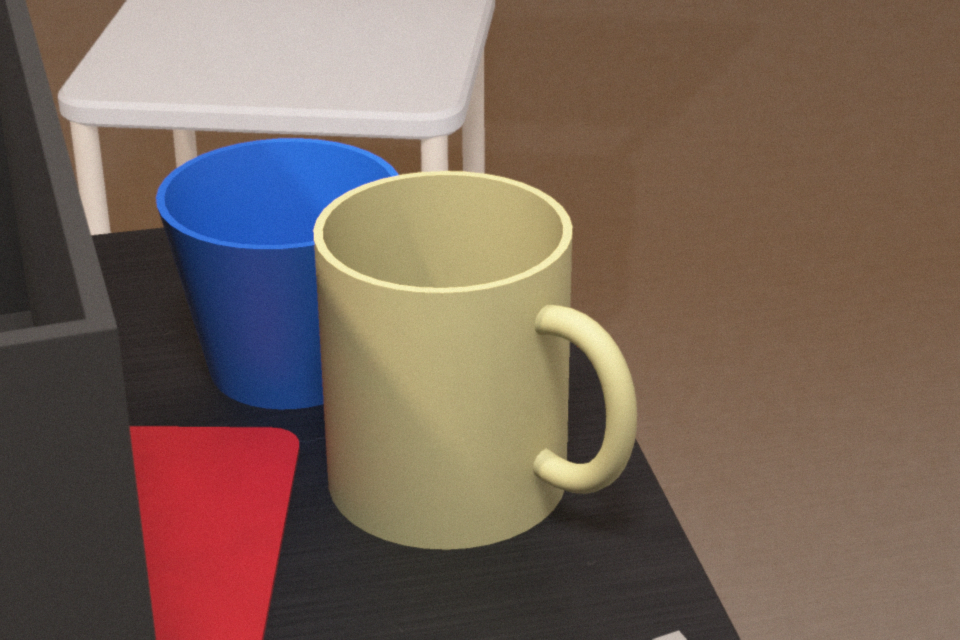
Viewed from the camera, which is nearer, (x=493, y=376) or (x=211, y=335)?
(x=493, y=376)

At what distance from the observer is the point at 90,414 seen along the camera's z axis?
330 millimetres

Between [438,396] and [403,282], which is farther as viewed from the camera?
[403,282]

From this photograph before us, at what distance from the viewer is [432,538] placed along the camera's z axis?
621mm

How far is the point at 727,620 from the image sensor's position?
0.591 m

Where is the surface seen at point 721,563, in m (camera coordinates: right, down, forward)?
(0.263, 0.265, 1.992)

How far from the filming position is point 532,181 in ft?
9.165

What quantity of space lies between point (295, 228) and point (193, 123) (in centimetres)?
122.8

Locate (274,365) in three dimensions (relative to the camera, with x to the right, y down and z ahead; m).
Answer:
(-0.077, 0.017, 0.683)

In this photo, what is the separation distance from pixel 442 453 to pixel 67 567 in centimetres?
26.6

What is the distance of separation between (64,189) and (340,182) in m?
0.355

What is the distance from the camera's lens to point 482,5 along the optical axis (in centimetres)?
216.7

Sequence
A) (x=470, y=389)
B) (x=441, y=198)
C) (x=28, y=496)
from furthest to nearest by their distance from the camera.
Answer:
1. (x=441, y=198)
2. (x=470, y=389)
3. (x=28, y=496)

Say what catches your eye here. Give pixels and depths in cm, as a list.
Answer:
- cup [259, 283]: 65.7 cm

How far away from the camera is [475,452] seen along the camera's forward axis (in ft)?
1.983

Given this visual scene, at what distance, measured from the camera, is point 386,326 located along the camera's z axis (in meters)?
0.582

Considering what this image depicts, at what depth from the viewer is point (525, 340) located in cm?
59.2

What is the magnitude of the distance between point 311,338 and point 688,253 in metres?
1.953
